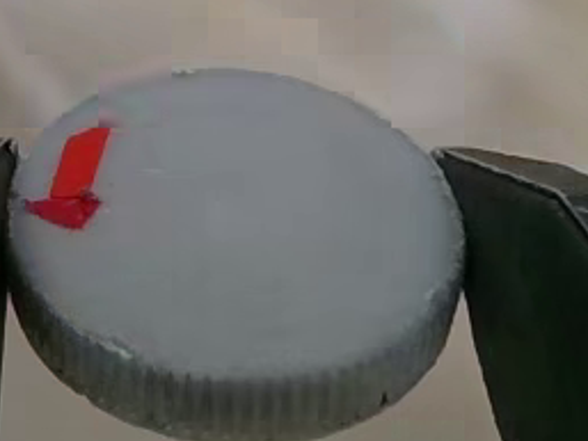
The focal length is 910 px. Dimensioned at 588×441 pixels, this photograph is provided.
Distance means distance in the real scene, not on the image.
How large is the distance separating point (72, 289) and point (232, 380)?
17 mm

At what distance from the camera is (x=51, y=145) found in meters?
0.100

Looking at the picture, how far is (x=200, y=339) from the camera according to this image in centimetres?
8.2

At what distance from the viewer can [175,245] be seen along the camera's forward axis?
0.090 meters

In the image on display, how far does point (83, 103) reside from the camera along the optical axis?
0.105m

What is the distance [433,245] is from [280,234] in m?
0.015

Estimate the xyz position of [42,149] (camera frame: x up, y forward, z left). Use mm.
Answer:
(8, 99, 28)

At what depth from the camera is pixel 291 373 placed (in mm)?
82

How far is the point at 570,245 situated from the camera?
78mm

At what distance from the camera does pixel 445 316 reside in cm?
9.1

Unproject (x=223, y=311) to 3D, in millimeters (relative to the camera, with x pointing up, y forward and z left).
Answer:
(-8, 85, 7)

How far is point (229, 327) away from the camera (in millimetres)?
84

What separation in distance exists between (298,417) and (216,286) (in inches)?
0.54

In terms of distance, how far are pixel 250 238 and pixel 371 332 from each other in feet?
0.050

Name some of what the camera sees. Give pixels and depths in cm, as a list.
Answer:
- flat round grey metal lid (236, 247): 9.1 cm
